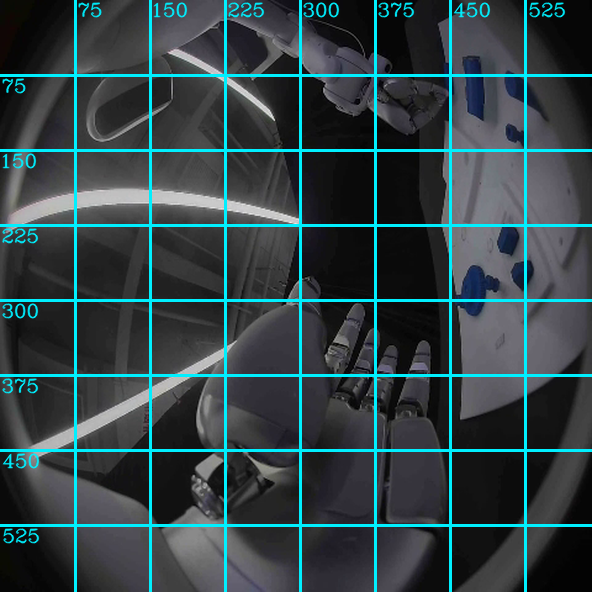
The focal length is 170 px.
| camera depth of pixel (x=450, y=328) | 0.24 m. |
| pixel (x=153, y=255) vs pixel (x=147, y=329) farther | Pixel (x=147, y=329). |
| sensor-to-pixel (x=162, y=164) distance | 1.46 m. |
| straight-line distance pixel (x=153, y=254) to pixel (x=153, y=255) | 0.01 m. |
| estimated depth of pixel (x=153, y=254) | 1.45 m. |
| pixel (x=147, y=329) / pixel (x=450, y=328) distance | 2.79 m. |
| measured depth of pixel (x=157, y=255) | 1.48 m. |
